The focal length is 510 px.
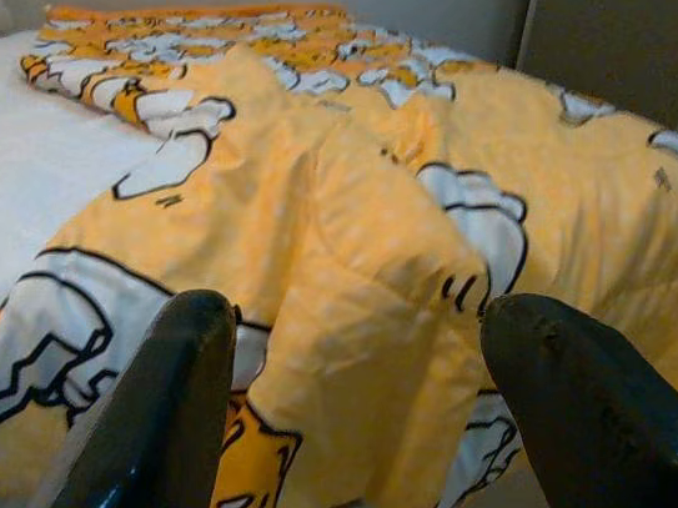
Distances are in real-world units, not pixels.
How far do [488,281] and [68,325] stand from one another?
12.03 inches

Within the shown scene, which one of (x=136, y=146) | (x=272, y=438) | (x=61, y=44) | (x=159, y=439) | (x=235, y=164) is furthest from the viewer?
(x=61, y=44)

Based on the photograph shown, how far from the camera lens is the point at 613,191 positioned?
0.511 metres

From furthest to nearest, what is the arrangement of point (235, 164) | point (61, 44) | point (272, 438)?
point (61, 44)
point (235, 164)
point (272, 438)

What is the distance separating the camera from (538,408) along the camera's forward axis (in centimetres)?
8.5

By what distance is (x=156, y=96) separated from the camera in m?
0.605

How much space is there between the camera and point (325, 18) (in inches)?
52.14

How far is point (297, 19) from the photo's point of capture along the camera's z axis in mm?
1310

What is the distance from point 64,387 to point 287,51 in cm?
78.0

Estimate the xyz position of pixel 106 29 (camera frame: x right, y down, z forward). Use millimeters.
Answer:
(-551, -532, 1196)

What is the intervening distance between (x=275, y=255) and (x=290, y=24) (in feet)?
3.349

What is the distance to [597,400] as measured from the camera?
0.068 metres

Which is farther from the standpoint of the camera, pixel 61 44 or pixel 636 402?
pixel 61 44

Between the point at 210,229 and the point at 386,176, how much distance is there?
14.7 cm

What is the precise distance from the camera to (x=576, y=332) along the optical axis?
0.078m

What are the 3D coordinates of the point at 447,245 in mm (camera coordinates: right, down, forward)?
(78, -6, 369)

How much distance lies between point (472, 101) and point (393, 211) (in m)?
0.354

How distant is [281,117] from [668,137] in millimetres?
447

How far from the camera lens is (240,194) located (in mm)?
425

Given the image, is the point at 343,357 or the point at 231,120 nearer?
the point at 343,357

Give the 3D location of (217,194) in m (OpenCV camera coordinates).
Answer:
(-0.102, -0.050, 0.424)

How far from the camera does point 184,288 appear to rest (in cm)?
37.8

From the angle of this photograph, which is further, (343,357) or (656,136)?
(656,136)
